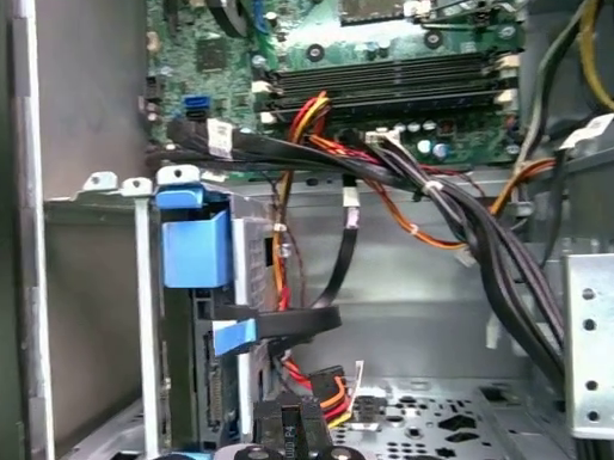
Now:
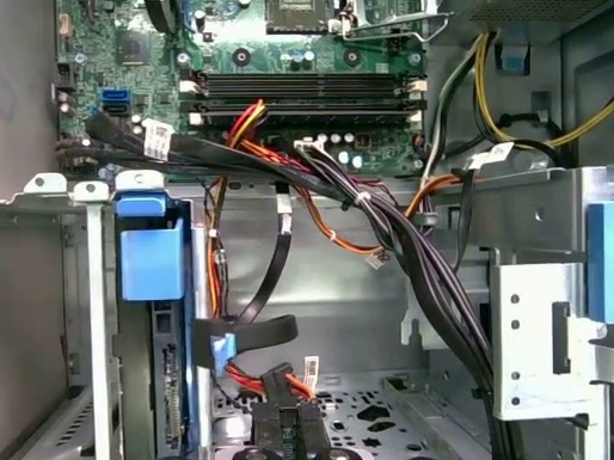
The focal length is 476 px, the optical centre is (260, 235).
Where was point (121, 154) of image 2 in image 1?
[190, 155]
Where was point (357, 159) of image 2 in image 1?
[440, 148]
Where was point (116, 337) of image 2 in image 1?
[163, 322]
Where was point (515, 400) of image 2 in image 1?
[592, 415]
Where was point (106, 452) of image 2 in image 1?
[154, 429]
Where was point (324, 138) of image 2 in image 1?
[401, 127]
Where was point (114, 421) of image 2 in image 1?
[161, 400]
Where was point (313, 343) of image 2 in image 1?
[399, 345]
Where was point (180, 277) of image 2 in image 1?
[220, 266]
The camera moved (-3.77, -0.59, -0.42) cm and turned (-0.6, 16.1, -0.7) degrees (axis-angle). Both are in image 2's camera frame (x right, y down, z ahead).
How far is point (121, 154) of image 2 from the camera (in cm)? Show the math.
In image 1: (190, 155)
Lens distortion: small
Corrected for the turn = (190, 155) rotated by (0.6, -16.1, 0.7) degrees = (44, 141)
Parallax in x = 44 - 121 = -77 px
Pixels from centre = 44 - 260 = -216 px
Depth = (focal length * move right - pixels from centre * move ahead) / parallax = (476 * (-3.77) - (-216) * (-0.42)) / (-77) = (-1794.52 - 90.72) / (-77) = -1885.24 / (-77) = 24.5 cm
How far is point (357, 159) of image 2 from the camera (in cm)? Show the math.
In image 1: (440, 148)
Lens distortion: small
Corrected for the turn = (440, 148) rotated by (0.6, -16.1, 0.7) degrees = (300, 150)
Parallax in x = 300 - 357 = -57 px
Pixels from centre = 300 - 260 = 40 px
Depth = (focal length * move right - pixels from centre * move ahead) / parallax = (476 * (-3.77) - 40 * (-0.42)) / (-57) = (-1794.52 - (-16.8)) / (-57) = -1777.72 / (-57) = 31.2 cm
